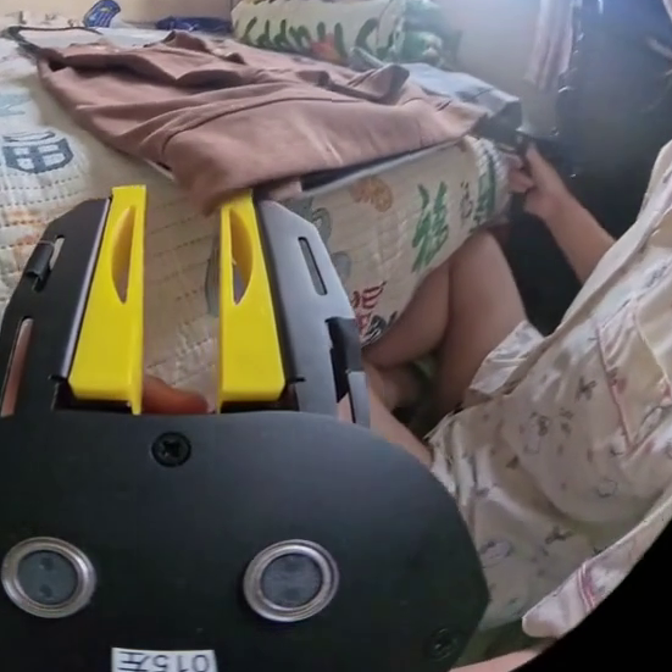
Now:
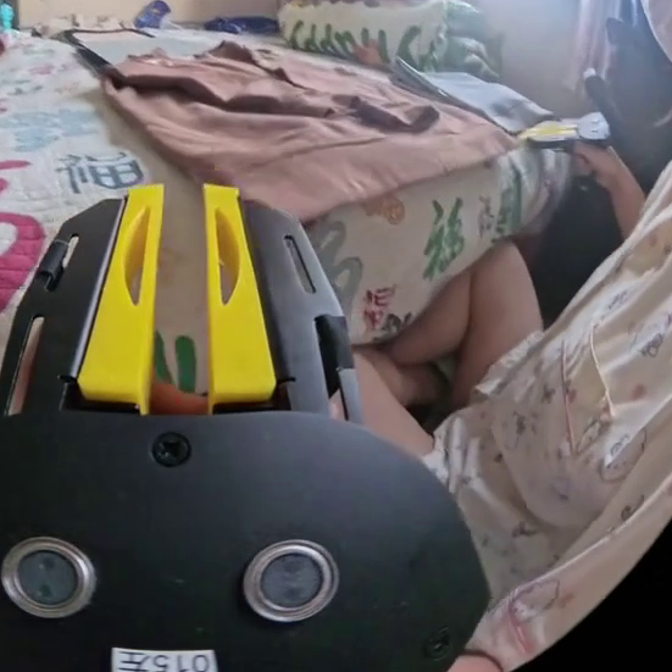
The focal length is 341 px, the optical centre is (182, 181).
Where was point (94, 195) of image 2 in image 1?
[6, 180]
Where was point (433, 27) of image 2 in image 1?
[392, 20]
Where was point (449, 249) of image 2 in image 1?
[435, 238]
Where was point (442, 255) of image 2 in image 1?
[429, 246]
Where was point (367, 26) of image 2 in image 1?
[323, 20]
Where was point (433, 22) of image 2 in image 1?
[392, 15]
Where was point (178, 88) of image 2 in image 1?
[123, 67]
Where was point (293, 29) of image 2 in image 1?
[246, 27]
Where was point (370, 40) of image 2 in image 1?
[326, 35]
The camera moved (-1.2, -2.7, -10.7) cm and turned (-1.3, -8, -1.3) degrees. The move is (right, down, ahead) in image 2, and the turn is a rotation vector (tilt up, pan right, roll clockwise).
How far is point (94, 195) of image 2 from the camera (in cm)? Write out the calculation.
Match in image 1: (6, 180)
Lens distortion: too large to triangulate
Estimated depth ≈ 40.4 cm
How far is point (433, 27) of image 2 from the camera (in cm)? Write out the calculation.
Match in image 1: (392, 20)
Lens distortion: too large to triangulate
Estimated depth ≈ 124.2 cm
